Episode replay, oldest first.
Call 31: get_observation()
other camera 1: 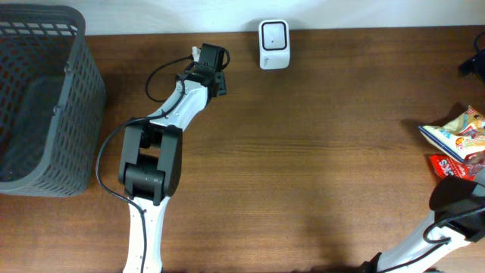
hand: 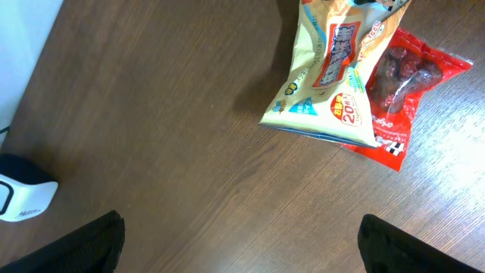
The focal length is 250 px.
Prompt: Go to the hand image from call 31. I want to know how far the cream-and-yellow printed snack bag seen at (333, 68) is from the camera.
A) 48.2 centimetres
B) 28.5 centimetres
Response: B

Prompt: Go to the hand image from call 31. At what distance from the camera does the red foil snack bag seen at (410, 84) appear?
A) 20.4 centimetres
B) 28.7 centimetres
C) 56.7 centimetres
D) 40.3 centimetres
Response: B

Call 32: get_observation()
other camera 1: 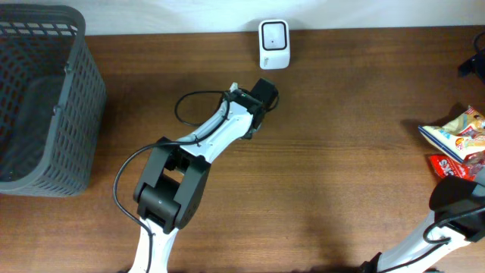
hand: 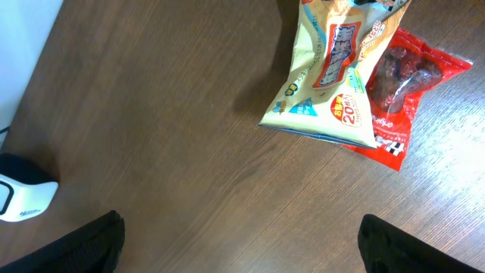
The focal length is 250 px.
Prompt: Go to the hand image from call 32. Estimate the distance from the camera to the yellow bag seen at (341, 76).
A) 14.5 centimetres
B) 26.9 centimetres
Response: B

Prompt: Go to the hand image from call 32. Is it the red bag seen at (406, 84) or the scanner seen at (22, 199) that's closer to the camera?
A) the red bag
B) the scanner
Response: A

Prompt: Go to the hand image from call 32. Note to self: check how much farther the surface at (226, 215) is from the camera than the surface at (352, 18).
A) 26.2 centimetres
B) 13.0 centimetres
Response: B

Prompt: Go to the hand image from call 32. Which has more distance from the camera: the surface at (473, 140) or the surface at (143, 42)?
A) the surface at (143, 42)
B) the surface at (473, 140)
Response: A

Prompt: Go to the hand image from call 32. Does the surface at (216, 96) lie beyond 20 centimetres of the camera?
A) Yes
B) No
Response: A

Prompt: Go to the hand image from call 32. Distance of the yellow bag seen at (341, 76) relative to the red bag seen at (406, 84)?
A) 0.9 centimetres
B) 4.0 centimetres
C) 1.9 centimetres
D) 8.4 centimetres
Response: D

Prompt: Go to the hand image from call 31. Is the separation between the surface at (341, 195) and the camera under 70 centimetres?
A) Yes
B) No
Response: A

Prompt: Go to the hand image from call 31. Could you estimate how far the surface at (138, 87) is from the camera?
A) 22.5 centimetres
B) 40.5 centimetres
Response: B

